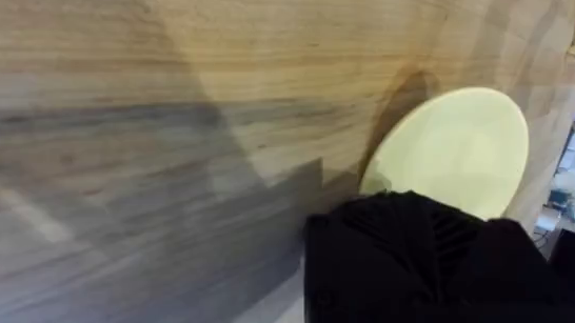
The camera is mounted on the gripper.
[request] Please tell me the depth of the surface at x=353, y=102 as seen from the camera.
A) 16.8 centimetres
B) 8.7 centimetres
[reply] A
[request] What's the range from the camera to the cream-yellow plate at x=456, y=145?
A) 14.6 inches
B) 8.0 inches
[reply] B
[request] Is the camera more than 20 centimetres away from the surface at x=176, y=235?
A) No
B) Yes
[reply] A
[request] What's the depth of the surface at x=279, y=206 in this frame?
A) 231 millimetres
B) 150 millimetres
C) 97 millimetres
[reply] B
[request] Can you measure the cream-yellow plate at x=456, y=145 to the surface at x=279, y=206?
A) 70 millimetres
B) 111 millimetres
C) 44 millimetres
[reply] B
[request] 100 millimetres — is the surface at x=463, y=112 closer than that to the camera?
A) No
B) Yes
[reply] A
